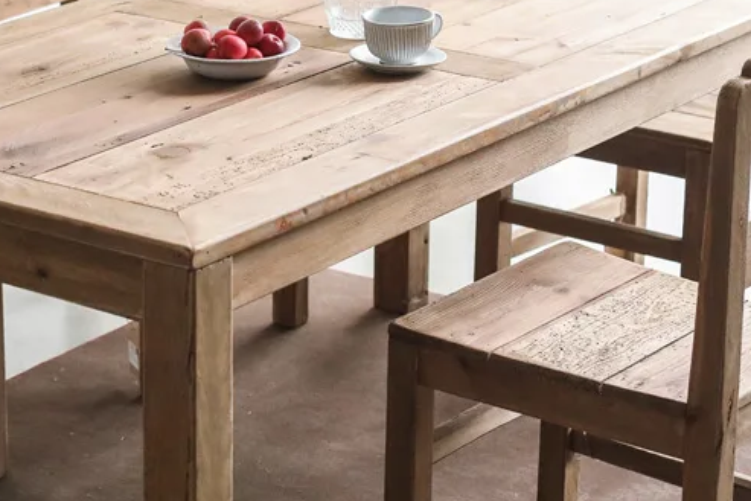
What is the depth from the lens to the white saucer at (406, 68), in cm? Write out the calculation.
Opposite edges: (349, 55), (446, 59)
Actual span across the line of sight ≈ 14.4 cm
Span in the image = √((446 - 349)² + (59 - 55)²) = 97 px
Focal length ≈ 2080 px
Depth = focal length × actual span / span in the image = 2080 × 14.4 / 97 = 308.8 cm
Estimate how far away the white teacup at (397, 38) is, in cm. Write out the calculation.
Opposite edges: (363, 29), (441, 29)
Actual span across the line of sight ≈ 11.5 cm
Span in the image = 441 - 363 = 78 px
Depth = focal length × actual span / span in the image = 2080 × 11.5 / 78 = 306.7 cm
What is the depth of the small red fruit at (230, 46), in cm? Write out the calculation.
Opposite edges: (211, 49), (248, 49)
Actual span across the line of sight ≈ 5.5 cm
Span in the image = 248 - 211 = 37 px
Depth = focal length × actual span / span in the image = 2080 × 5.5 / 37 = 309.2 cm
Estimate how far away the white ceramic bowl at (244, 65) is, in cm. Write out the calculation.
Opposite edges: (166, 50), (301, 47)
Actual span across the line of sight ≈ 19.7 cm
Span in the image = √((301 - 166)² + (50 - 47)²) = 135 px
Depth = focal length × actual span / span in the image = 2080 × 19.7 / 135 = 303.5 cm
